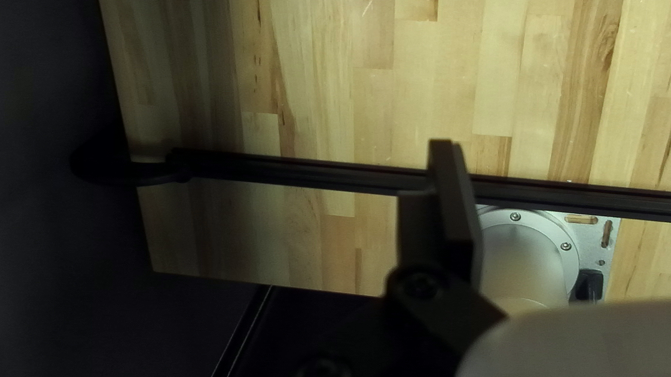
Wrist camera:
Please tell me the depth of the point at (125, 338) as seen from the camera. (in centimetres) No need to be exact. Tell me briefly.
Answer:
Somewhere near 72 cm.
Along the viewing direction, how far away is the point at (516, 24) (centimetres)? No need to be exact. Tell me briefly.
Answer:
It's about 49 cm away.
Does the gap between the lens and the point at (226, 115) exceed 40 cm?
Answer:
yes
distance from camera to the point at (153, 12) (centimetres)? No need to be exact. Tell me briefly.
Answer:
Roughly 56 cm.
